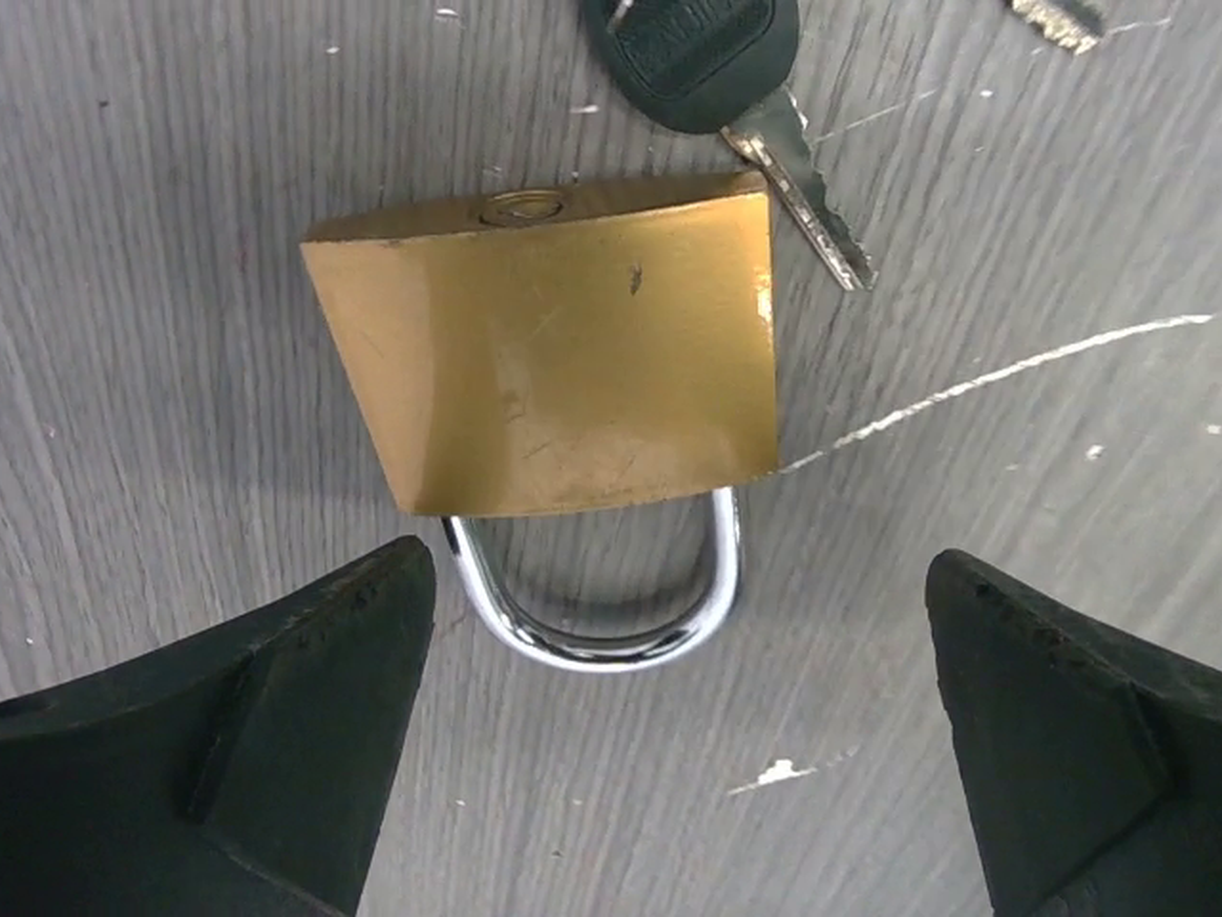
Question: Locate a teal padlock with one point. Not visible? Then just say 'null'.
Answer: null

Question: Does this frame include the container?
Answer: No.

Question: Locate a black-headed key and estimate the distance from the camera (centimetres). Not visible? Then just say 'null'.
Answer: [701, 50], 11 cm

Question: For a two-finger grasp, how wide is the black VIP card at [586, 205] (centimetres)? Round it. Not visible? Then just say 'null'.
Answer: null

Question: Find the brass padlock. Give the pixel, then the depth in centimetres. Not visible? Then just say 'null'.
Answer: [548, 356], 12 cm

